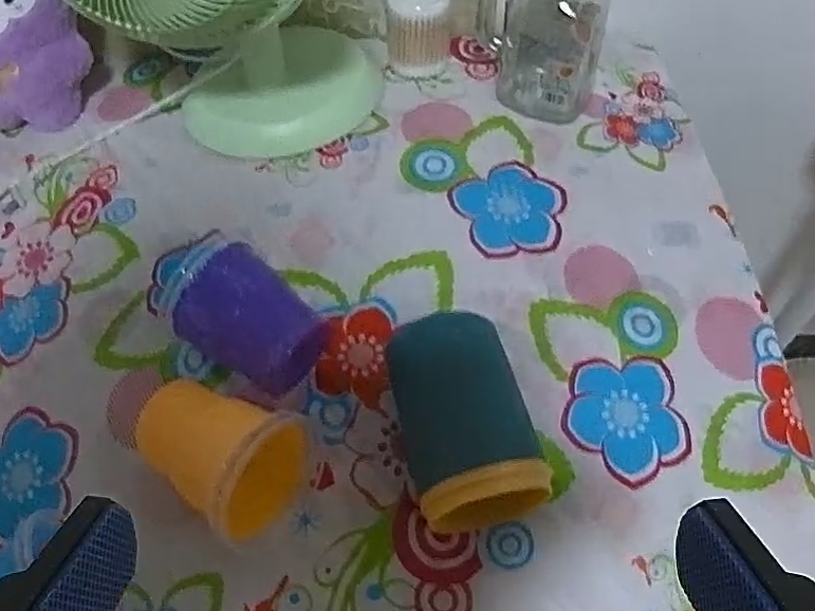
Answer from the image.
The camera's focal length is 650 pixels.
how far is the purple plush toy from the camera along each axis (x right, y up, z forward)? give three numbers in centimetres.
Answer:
(-32.9, 22.6, 47.1)
